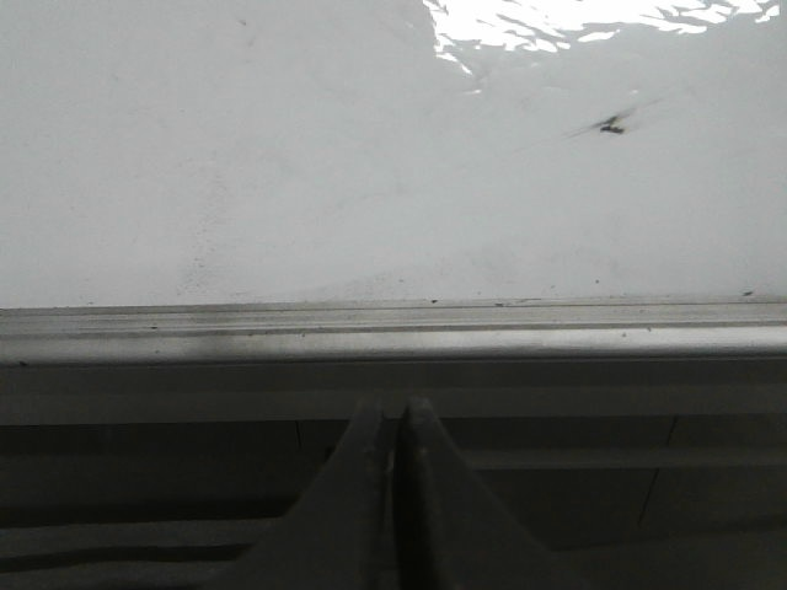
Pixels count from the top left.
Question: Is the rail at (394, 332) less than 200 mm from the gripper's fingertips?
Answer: Yes.

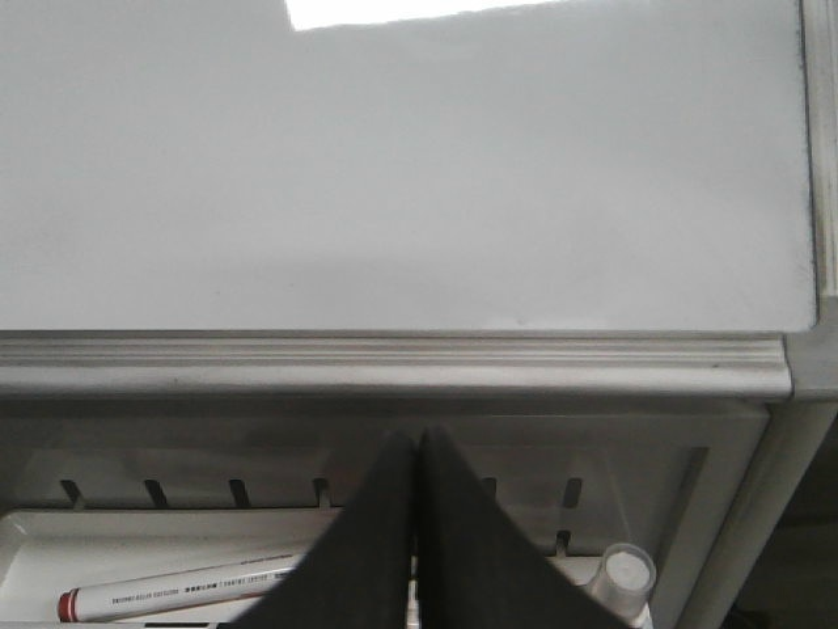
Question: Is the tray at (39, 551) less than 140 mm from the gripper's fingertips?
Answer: No.

